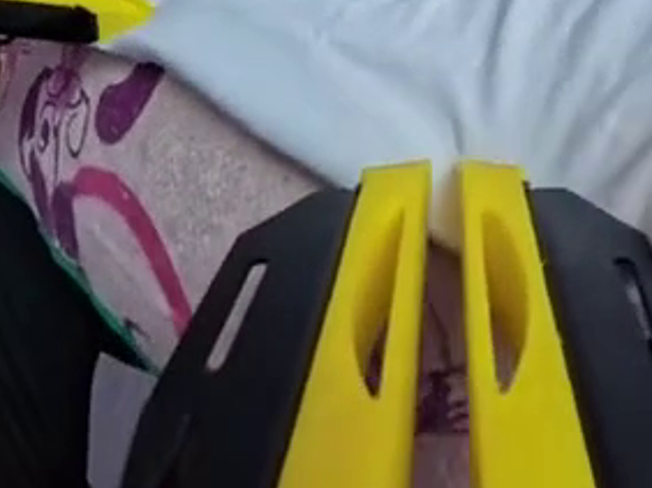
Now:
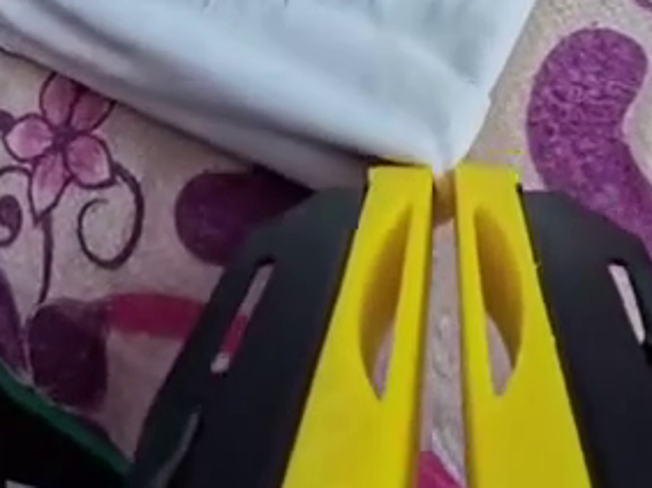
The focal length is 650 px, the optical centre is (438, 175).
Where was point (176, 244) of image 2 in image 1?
[97, 136]
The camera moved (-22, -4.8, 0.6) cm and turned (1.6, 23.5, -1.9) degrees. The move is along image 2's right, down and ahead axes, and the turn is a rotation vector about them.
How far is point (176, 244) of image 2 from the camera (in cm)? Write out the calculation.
In image 1: (97, 136)
Lens distortion: too large to triangulate
Depth ~ 23.4 cm
